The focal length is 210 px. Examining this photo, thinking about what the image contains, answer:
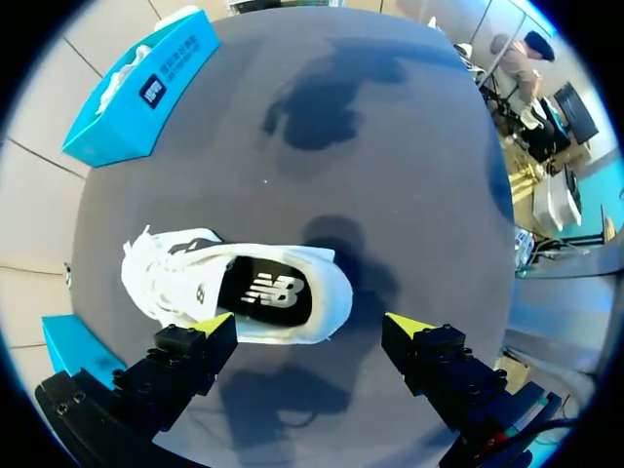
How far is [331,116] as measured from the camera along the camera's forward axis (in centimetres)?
25.3

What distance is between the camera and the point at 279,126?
25.5cm

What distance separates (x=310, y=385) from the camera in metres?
0.206

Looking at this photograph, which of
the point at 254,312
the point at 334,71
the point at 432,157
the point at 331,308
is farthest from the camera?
the point at 334,71

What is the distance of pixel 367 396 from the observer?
199 millimetres

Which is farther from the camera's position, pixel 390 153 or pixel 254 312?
pixel 390 153

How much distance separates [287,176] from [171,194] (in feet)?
0.589

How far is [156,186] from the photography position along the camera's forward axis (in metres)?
0.257

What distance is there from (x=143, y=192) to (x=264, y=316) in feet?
0.964

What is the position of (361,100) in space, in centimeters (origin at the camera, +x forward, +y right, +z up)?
(25.5, 7.7, 20.9)

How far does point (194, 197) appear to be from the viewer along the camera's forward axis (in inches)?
9.75

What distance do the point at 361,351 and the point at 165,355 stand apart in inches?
8.36

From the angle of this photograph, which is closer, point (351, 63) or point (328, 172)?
point (328, 172)

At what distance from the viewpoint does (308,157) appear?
0.245m

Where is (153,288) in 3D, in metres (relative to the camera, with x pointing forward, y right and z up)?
(0.149, -0.147, -0.046)

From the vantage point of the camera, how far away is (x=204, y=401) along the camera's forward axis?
206 mm

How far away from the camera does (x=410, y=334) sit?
7.5 centimetres

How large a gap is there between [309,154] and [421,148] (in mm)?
158

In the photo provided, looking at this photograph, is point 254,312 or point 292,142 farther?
point 292,142

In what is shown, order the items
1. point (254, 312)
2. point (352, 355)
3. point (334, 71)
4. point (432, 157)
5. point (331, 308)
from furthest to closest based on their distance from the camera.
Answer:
point (334, 71), point (432, 157), point (352, 355), point (254, 312), point (331, 308)

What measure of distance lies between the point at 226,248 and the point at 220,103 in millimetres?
283

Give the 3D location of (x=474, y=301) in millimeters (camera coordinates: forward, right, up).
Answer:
(206, 223, -86)

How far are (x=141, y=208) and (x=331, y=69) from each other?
40.0 centimetres
